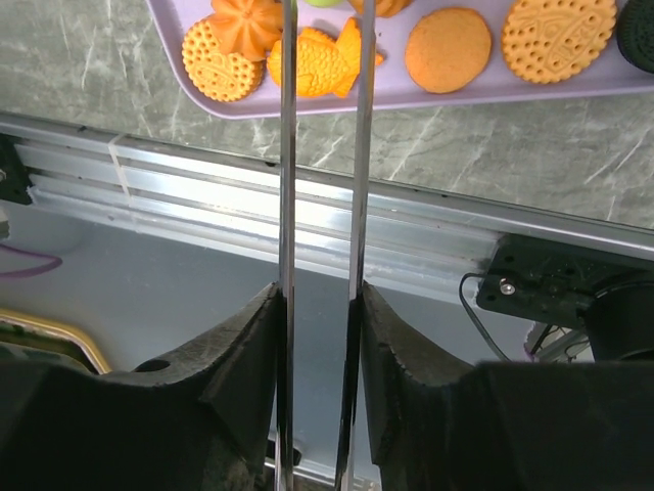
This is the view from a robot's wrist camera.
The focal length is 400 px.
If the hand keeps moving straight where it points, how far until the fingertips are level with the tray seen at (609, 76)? Around 11 cm
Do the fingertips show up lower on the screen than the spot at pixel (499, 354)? No
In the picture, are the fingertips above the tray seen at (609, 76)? No
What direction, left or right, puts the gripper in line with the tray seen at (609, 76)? Right
